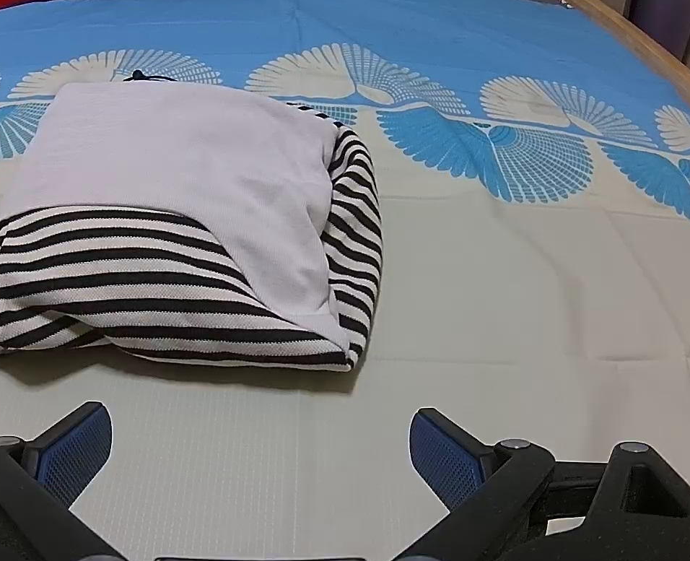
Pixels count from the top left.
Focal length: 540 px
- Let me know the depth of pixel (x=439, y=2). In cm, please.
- around 93.8cm
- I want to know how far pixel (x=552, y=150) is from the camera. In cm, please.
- around 58.3cm
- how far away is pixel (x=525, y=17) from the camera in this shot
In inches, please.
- around 38.5in
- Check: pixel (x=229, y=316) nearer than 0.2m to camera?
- no
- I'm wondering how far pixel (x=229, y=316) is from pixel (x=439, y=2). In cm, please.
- around 89.1cm
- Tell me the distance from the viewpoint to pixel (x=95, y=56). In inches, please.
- around 24.6in
